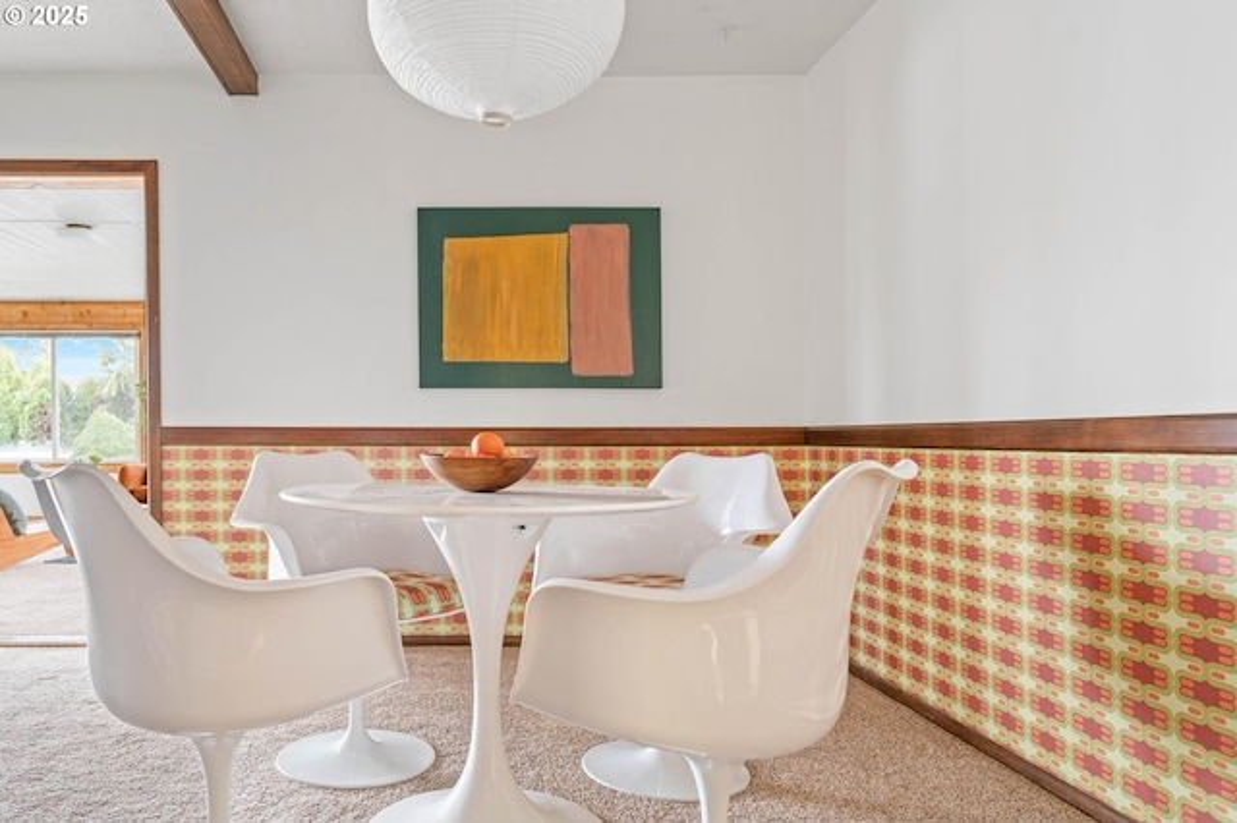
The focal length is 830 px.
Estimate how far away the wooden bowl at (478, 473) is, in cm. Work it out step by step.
Endpoints: (421, 462), (535, 465)
Actual size ≈ 24.3 cm
Size in the image = √((535 - 421)² + (465 - 462)²) = 114 px
Depth = focal length × actual size / size in the image = 830 × 24.3 / 114 = 176.9 cm
